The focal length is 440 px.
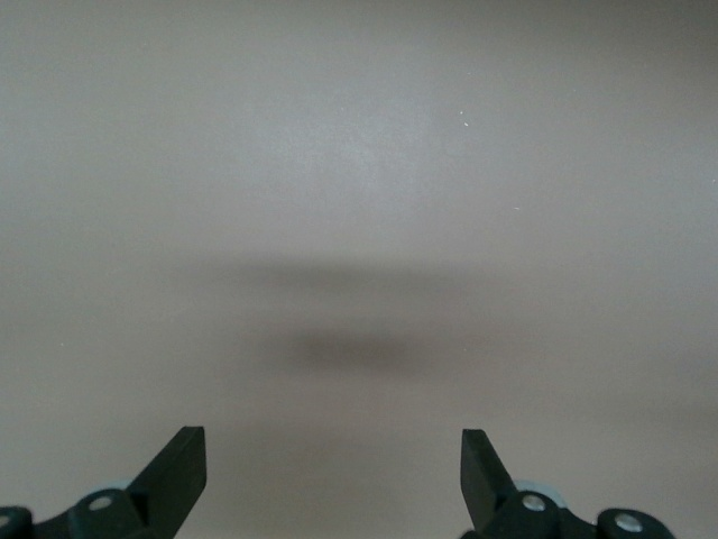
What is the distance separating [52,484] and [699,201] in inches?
30.42

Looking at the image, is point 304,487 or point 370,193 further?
point 304,487

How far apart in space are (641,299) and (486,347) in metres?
0.174

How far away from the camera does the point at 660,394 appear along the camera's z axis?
48.3 cm

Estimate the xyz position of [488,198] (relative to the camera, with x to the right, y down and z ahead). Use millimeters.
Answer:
(130, -79, 447)

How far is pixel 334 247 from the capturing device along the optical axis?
0.454 meters

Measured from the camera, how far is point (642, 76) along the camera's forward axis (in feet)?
1.416

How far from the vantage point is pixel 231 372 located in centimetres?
47.3

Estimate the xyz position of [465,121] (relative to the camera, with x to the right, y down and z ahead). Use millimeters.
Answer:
(103, -154, 436)

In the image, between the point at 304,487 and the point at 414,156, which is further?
the point at 304,487

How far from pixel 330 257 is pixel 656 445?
0.426 m

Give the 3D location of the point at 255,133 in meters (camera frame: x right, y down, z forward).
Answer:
(-0.107, -0.142, 0.434)

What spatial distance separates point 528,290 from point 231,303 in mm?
317

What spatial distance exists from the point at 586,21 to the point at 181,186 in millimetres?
434

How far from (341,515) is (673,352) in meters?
0.416

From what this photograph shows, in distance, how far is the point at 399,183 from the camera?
445 mm

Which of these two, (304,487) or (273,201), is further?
(304,487)

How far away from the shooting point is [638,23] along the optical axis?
1.396 ft

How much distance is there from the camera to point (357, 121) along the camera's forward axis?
1.426 ft

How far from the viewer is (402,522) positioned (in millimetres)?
505

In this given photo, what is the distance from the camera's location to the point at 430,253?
1.498 ft
